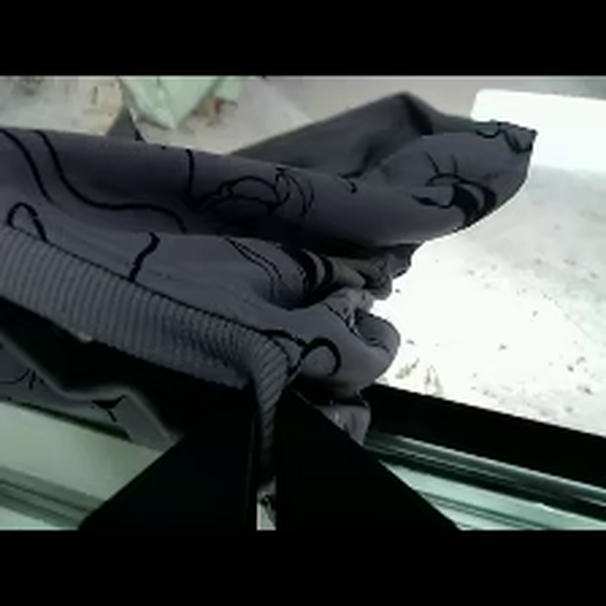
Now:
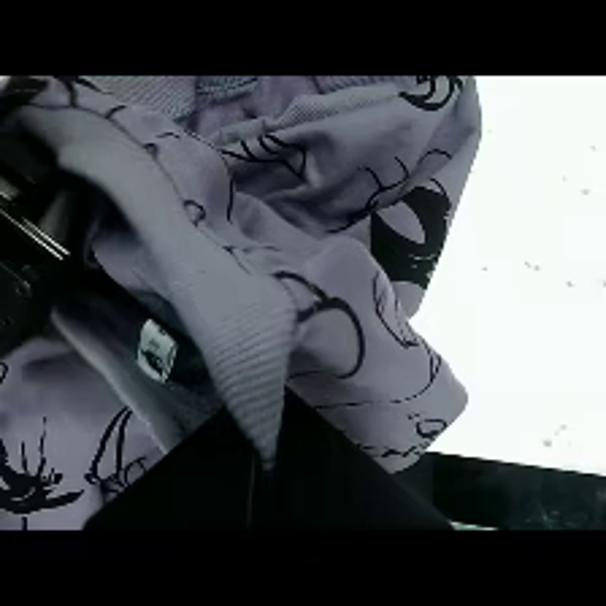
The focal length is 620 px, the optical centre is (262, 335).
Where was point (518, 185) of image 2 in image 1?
[564, 242]
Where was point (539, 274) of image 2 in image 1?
[574, 299]
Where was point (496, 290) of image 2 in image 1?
[544, 306]
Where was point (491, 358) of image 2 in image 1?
[537, 351]
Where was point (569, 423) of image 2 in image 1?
[588, 401]
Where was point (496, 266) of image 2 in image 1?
[546, 291]
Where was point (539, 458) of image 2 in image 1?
[565, 424]
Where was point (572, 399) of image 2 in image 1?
[591, 384]
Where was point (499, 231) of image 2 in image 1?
[550, 269]
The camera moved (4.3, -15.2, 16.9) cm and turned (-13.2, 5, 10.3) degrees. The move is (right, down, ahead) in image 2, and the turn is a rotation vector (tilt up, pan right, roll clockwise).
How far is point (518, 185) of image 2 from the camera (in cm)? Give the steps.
In image 1: (564, 242)
Lens distortion: small
Without the rotation = (564, 242) rotated by (13.2, -5, -10.3) degrees = (484, 44)
Shift in y = 44 - 185 = -141 px
Pixels from centre = 44 - 335 = -291 px
Depth = (focal length · move down - pixels from centre · move ahead) / shift = (620 · (-15.2) - (-291) · 16.9) / (-141) = (-9424 - (-4917.9)) / (-141) = -4506.1 / (-141) = 32.0 cm
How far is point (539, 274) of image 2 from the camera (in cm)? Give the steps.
In image 1: (574, 299)
Lens distortion: small
Without the rotation = (574, 299) rotated by (13.2, -5, -10.3) degrees = (498, 104)
Shift in y = 104 - 274 = -170 px
Pixels from centre = 104 - 335 = -231 px
Depth = (focal length · move down - pixels from centre · move ahead) / shift = (620 · (-15.2) - (-231) · 16.9) / (-170) = (-9424 - (-3903.9)) / (-170) = -5520.1 / (-170) = 32.5 cm
